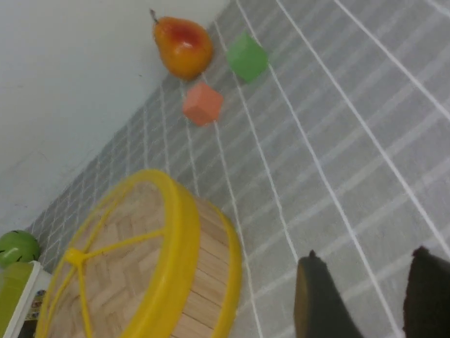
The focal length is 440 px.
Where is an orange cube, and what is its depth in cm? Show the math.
Position in the image: (203, 100)
Opposite edges: (186, 94), (218, 116)
Size in the image = √((218 − 186)² + (116 − 94)²) = 39 px
Real size ≈ 5.3 cm
Distance from the camera = focal length × real size / size in the image = 440 × 5.3 / 39 = 59.8 cm
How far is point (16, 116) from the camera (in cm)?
83.2
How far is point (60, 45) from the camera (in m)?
0.743
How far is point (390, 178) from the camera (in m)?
0.322
